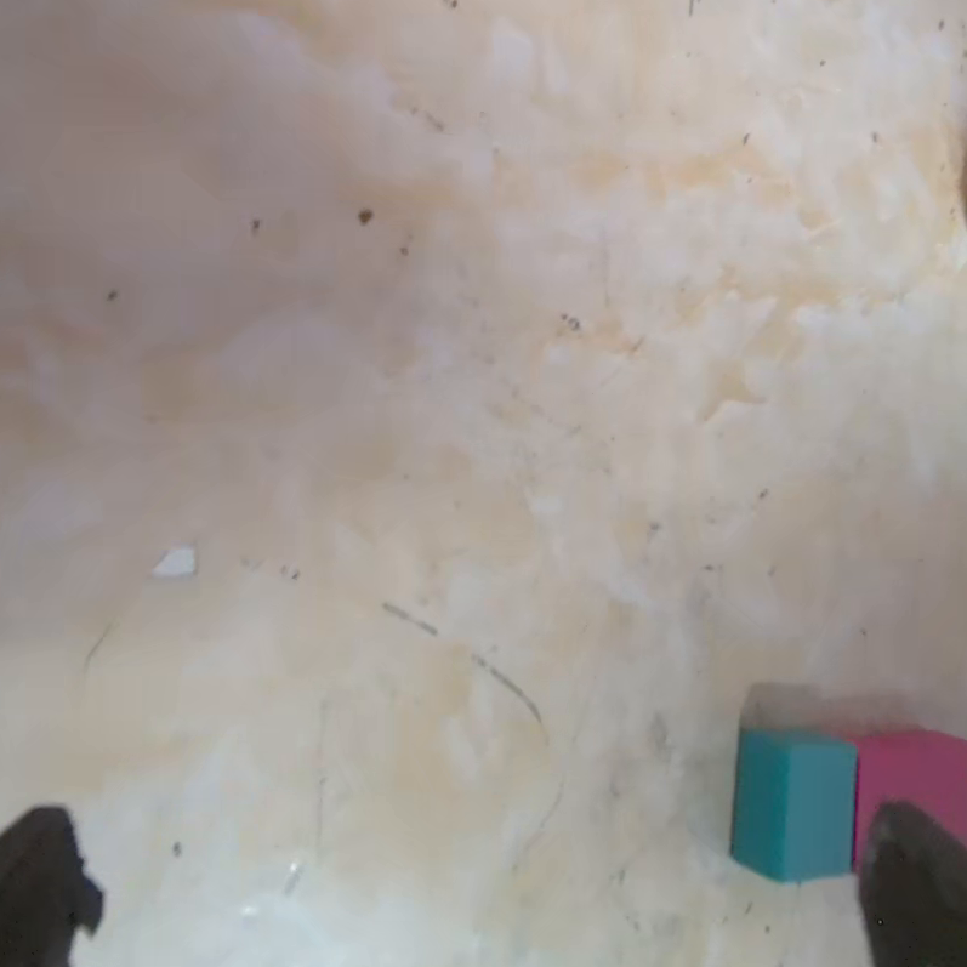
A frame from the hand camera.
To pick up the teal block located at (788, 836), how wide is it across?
3.1 centimetres.
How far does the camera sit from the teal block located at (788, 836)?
19.7 centimetres.
